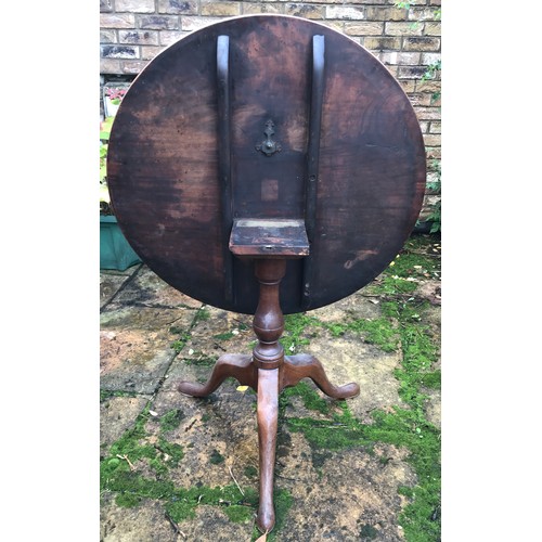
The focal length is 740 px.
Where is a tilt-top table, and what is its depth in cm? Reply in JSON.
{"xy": [268, 184], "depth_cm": 159.0}
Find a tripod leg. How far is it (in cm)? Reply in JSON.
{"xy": [268, 444], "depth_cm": 173.7}
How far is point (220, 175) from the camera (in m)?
1.566
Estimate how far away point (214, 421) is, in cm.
196.1
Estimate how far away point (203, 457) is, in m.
1.840
